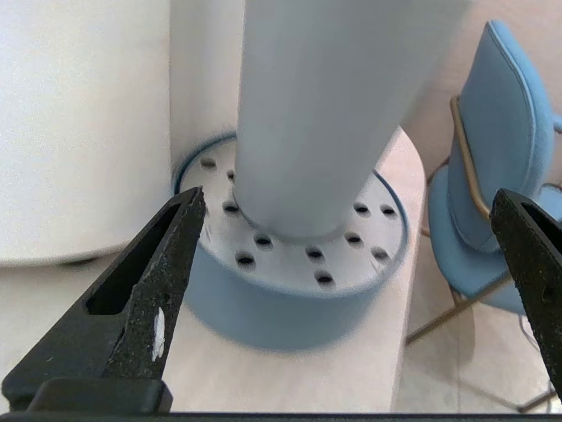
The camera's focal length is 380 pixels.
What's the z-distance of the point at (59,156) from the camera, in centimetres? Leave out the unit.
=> 17.3
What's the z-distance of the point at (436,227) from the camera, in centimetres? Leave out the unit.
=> 87.3
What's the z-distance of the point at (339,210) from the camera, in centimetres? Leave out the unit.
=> 18.5
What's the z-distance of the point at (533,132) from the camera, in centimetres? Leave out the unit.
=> 53.9
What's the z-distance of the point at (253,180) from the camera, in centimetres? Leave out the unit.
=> 18.2
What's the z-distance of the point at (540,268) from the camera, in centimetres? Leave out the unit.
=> 9.1
